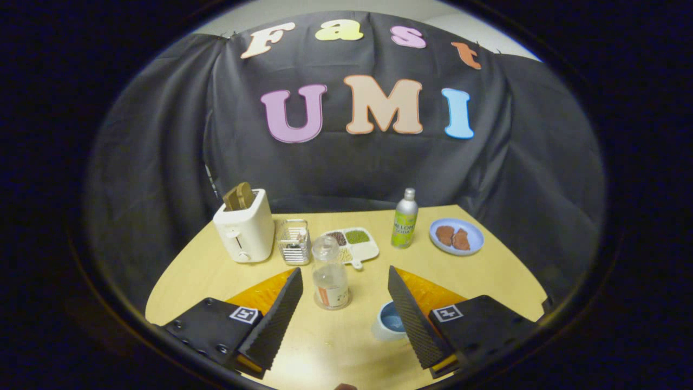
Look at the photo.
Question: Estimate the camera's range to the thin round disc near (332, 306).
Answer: The depth is 28.0cm.

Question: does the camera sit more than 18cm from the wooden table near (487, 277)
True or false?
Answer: true

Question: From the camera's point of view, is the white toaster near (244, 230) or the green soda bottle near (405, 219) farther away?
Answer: The green soda bottle lies farther out.

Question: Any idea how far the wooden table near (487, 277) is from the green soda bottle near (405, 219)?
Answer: About 28.8cm apart.

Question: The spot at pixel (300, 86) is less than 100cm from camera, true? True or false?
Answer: true

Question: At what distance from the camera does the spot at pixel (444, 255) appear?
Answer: Approximately 42.5cm.

